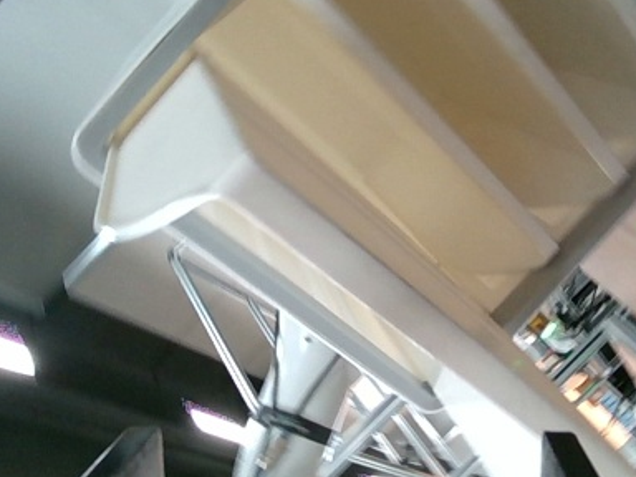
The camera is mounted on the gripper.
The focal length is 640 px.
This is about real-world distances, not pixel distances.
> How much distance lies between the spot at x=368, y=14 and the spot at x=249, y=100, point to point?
81 mm
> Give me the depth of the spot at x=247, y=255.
362 mm
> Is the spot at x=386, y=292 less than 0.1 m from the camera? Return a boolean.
false
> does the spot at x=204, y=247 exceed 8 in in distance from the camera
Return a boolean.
true
